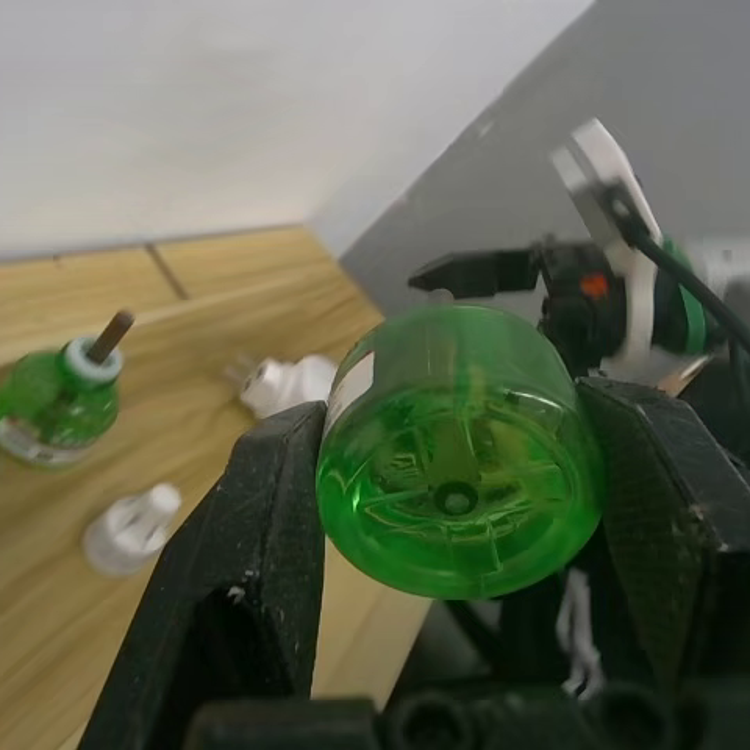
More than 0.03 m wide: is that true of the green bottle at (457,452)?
yes
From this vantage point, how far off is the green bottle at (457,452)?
around 9.2 cm
